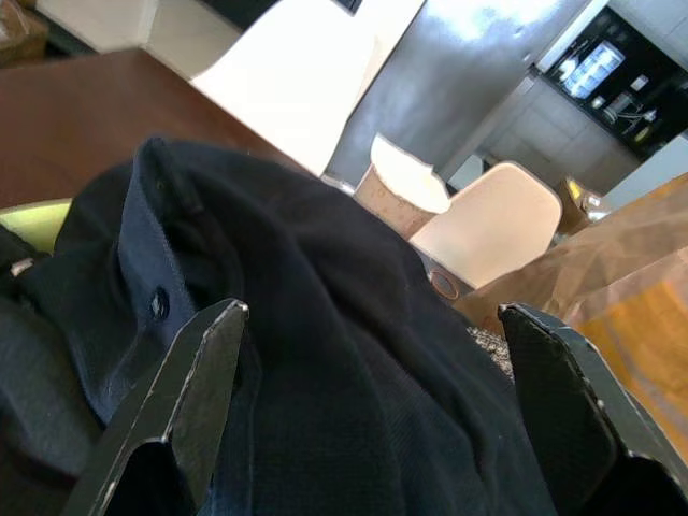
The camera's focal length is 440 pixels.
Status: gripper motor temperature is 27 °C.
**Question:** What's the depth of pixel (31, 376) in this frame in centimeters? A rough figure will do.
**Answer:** Approximately 13 cm

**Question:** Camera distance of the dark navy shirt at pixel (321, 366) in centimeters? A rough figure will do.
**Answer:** Approximately 12 cm

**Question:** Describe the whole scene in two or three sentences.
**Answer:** A pile of dark navy clothing fills the foreground between the two dark jaws of a gripper. Behind it are a brown surface, a pale chair-like shape and other pale furniture, with a brown and orange crinkled material on the right. The view is tilted, and an indoor room with a grey floor or panel stretches into the background.

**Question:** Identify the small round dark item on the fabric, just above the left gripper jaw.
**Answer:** It is a button on the dark navy garment.

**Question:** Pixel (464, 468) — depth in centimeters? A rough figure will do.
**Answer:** Approximately 13 cm

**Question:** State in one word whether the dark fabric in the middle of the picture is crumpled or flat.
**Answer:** Crumpled

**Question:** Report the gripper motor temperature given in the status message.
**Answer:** The gripper motor temperature is 27 °C.

